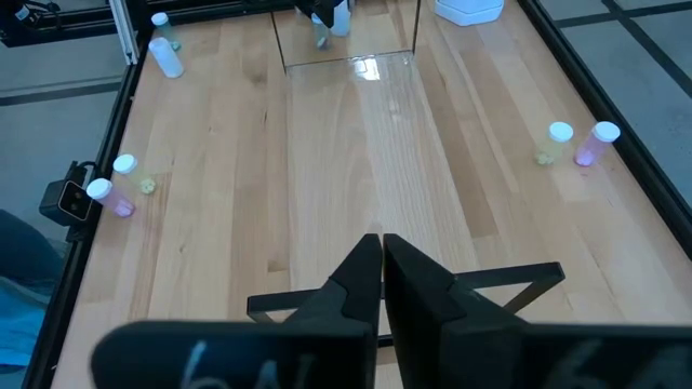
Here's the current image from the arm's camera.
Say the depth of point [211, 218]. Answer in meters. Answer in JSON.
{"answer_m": 0.463}
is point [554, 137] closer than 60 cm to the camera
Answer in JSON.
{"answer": true}
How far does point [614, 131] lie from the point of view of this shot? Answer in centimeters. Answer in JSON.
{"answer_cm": 41.5}
